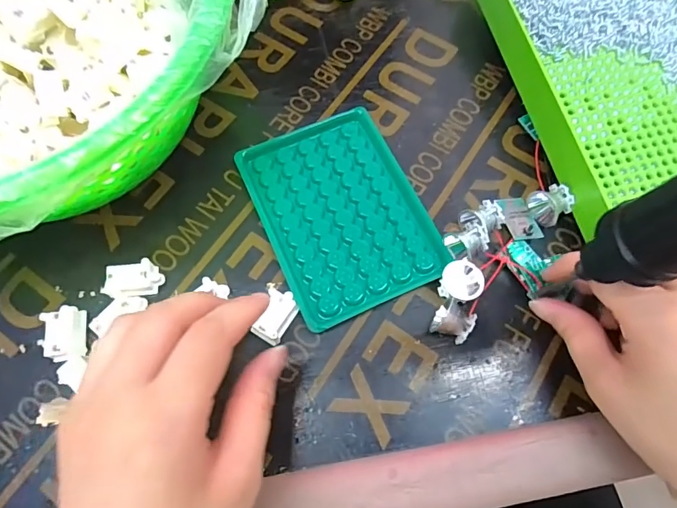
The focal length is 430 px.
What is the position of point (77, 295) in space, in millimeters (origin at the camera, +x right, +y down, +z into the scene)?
(-154, 24, 257)

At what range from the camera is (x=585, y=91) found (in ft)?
0.959

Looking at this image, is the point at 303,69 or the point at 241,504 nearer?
the point at 241,504

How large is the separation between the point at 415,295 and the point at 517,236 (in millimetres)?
70

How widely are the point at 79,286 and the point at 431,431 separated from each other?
0.220m

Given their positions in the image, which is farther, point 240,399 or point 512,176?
point 512,176

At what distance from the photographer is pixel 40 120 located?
0.815ft

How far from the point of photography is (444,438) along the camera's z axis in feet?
0.749

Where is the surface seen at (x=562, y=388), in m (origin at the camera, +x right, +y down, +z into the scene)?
(0.123, 0.074, 0.238)

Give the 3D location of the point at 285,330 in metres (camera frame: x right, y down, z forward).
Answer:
(-0.030, 0.043, 0.244)

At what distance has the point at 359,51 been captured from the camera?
321 mm

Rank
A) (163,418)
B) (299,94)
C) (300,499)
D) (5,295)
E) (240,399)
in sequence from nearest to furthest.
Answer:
(163,418)
(240,399)
(300,499)
(5,295)
(299,94)

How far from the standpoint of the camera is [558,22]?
30.2 cm

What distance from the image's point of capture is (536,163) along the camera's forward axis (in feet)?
0.919

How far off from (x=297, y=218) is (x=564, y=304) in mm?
159

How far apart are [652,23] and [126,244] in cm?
38.4

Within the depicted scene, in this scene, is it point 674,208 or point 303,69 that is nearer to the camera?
point 674,208

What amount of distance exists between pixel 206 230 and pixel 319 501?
0.164 m

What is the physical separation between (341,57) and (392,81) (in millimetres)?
43

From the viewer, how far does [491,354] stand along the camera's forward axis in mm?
244

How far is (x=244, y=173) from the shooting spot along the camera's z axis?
0.913 ft

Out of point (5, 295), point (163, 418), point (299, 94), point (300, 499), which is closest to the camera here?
point (163, 418)

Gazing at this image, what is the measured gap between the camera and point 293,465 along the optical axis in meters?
0.226
